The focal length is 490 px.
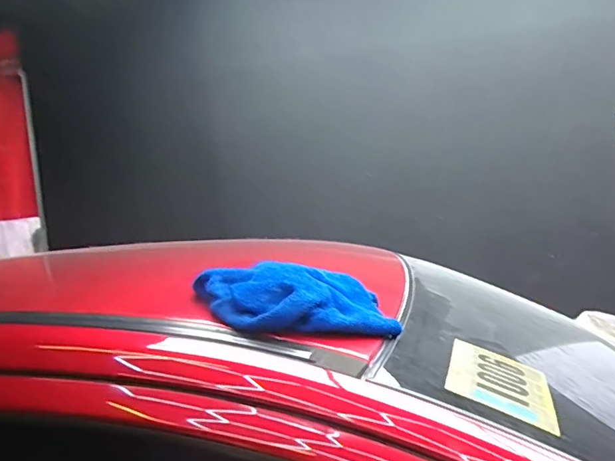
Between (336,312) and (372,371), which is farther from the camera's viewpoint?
(336,312)

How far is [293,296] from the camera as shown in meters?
0.503

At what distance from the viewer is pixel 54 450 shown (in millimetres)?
635

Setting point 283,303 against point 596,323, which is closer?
point 283,303

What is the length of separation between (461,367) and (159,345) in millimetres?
302

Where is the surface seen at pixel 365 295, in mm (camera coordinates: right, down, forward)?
(70, 80, 598)

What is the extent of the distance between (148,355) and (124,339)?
0.109 ft

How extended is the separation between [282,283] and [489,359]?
0.788 feet

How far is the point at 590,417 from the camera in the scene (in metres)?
0.471

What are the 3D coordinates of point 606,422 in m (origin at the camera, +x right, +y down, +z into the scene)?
(0.286, 0.185, 0.472)

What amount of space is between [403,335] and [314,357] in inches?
5.11

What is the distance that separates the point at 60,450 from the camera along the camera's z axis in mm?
639

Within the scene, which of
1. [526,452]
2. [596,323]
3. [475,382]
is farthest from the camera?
[596,323]

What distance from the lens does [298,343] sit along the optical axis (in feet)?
1.608

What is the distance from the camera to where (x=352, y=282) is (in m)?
0.617

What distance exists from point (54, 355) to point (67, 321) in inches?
1.46

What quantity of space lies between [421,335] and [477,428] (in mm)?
149

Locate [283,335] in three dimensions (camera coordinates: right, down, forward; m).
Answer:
(-0.024, 0.107, 0.502)

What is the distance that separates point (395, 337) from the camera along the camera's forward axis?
53.2cm

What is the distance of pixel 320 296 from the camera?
531 mm

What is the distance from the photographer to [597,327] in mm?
1552

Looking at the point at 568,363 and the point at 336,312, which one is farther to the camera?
the point at 568,363

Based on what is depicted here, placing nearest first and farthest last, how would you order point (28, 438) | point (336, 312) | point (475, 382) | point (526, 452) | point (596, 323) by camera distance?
point (526, 452) → point (475, 382) → point (336, 312) → point (28, 438) → point (596, 323)
